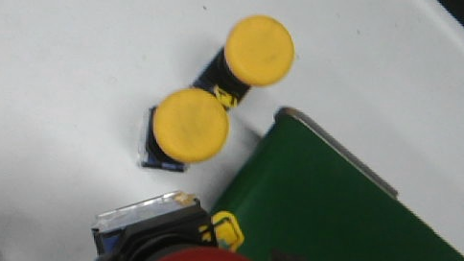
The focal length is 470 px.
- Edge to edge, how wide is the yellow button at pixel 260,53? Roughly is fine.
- 38mm
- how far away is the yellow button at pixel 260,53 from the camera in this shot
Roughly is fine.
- 245mm
